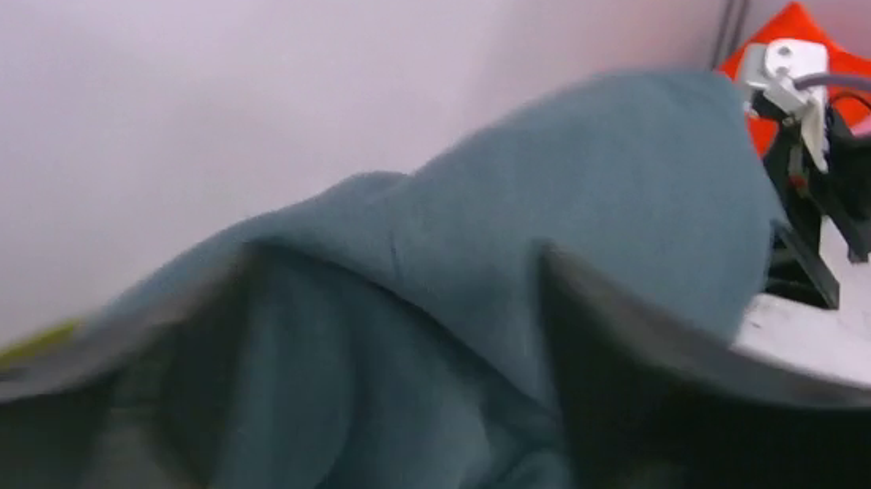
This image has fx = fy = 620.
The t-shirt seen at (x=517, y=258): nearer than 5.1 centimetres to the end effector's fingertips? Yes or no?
yes

